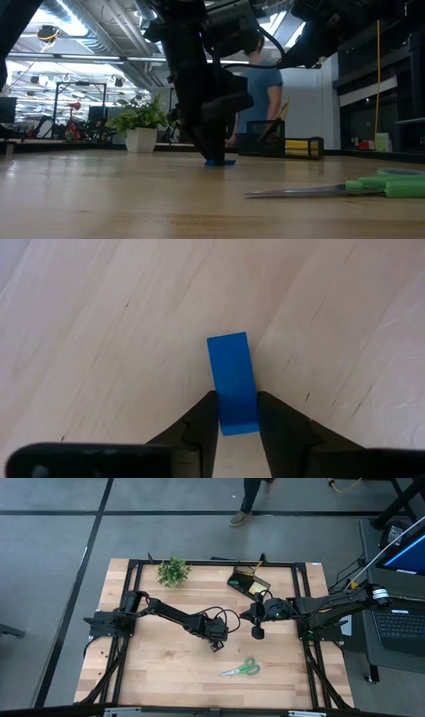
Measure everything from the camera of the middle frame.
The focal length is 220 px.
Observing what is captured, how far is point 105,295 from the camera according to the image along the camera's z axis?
10.5 cm

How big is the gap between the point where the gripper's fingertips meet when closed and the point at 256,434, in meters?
0.020

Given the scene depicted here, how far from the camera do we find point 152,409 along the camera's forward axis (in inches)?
4.09

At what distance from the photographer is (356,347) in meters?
0.096

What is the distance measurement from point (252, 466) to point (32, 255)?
0.496ft

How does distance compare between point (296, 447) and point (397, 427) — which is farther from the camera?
point (397, 427)

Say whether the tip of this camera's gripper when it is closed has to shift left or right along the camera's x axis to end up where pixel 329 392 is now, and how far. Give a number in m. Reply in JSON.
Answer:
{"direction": "right", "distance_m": 0.042}

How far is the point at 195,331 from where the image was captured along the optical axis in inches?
4.01

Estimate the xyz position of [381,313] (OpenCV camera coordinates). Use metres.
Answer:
(0.075, -0.021, 0.095)

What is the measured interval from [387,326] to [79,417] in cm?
15.2

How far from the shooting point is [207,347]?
10.2cm

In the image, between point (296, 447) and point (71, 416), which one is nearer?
point (296, 447)

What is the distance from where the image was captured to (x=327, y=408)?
0.319 feet

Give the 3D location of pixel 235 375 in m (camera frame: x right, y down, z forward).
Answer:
(0.010, 0.007, 0.101)

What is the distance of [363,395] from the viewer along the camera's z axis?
0.096 metres

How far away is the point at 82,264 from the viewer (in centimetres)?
10.6

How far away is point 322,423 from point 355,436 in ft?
0.050

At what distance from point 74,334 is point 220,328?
0.240 feet

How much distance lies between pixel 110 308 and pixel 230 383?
6.9cm

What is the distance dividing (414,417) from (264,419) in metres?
0.069

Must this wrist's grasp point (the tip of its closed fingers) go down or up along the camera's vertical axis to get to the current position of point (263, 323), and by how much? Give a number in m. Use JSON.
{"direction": "up", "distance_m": 0.036}

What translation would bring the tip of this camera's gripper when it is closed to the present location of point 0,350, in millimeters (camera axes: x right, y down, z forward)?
(-120, -24, 1)

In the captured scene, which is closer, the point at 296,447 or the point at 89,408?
the point at 296,447

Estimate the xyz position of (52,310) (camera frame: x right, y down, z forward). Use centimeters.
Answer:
(-8.2, -2.5, 10.8)

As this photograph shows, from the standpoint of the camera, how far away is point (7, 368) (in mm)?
110
